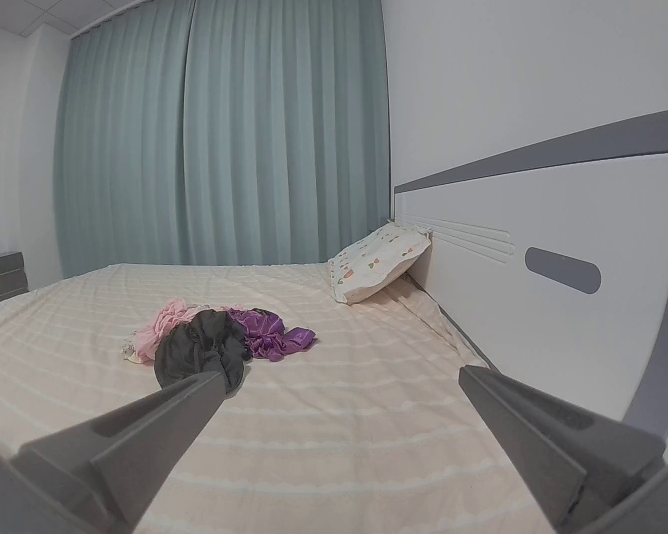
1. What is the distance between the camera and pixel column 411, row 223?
43.1 inches.
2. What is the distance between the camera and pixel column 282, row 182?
68.8 inches.
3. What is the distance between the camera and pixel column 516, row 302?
15.9 inches.
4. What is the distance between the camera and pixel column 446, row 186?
28.7 inches.
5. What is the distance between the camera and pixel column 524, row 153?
14.1 inches.
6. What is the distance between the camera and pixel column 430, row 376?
20.1 inches.
